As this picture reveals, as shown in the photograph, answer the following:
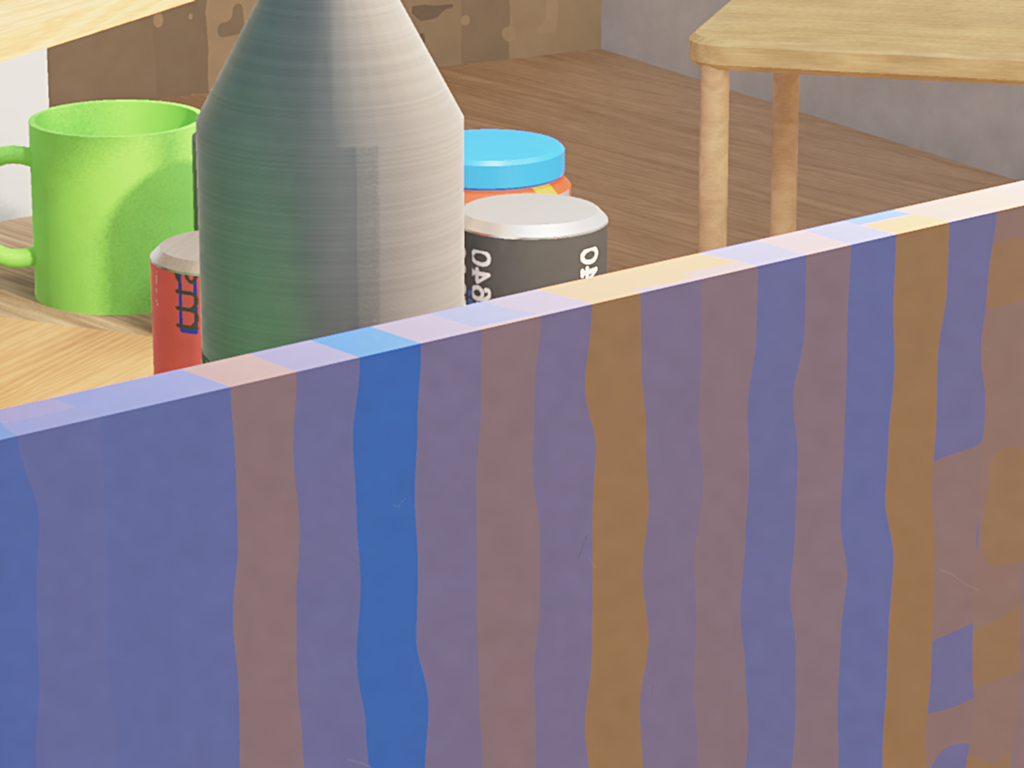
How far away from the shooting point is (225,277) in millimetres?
1131

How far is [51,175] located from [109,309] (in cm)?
7.5

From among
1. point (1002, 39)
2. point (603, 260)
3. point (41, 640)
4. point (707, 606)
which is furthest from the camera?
point (1002, 39)

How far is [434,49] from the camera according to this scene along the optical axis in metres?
5.530

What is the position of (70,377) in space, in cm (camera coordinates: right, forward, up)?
(-20.8, 164.3, 0.3)

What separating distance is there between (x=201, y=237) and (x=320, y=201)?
0.055 meters

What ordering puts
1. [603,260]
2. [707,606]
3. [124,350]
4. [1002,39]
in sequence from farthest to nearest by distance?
[1002,39], [124,350], [603,260], [707,606]

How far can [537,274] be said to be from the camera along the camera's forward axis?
146.6 cm

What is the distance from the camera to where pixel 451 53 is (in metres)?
5.547

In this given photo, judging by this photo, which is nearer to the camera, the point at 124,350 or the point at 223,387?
the point at 223,387

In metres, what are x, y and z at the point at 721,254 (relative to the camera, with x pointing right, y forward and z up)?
(0.057, 0.943, 0.035)

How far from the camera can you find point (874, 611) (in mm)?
993

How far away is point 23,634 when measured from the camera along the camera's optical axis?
2.621 ft

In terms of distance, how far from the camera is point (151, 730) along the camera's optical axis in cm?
83.0

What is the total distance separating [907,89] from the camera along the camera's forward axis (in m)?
4.970

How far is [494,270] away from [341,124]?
36.9 centimetres

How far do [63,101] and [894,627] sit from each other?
432.9 centimetres

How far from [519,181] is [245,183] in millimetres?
577

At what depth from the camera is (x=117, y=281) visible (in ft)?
5.883

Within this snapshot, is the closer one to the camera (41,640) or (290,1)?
(41,640)

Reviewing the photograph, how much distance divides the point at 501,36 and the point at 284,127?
450.5cm

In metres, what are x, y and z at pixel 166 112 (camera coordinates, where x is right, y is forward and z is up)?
(-0.184, 1.852, 0.144)
